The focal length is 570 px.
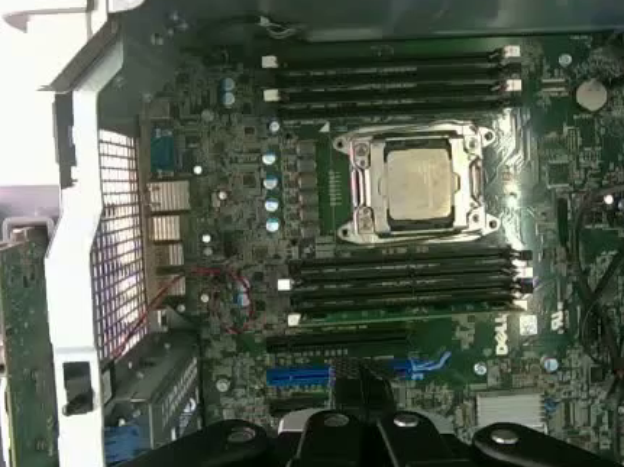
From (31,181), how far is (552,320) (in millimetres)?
352

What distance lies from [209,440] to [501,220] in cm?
29.5

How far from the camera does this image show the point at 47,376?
34.0 centimetres

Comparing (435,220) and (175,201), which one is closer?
(175,201)

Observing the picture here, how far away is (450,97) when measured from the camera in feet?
1.144

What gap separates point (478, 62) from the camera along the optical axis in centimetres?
34.6

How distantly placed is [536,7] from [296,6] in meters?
0.130

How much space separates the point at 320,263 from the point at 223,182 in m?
0.079

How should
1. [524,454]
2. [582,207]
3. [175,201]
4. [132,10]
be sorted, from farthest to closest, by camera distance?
[582,207] > [175,201] > [132,10] > [524,454]

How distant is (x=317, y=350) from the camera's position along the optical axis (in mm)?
365

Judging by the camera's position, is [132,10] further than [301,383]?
No

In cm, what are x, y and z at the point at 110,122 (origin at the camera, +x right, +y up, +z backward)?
(-9.9, 5.5, -28.1)

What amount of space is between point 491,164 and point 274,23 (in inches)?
6.27

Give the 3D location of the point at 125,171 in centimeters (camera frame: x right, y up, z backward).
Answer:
(-9.7, 3.3, -30.0)

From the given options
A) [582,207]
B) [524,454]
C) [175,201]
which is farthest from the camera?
[582,207]

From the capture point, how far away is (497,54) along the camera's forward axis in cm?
34.2

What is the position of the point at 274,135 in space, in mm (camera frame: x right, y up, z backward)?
(-23, 62, -354)

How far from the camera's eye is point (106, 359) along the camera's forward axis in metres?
0.242

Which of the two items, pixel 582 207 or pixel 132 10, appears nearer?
pixel 132 10

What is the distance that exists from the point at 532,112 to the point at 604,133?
50 mm

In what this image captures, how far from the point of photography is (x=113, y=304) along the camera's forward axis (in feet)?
0.902

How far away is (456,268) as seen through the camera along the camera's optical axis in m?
0.358

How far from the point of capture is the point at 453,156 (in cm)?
35.0
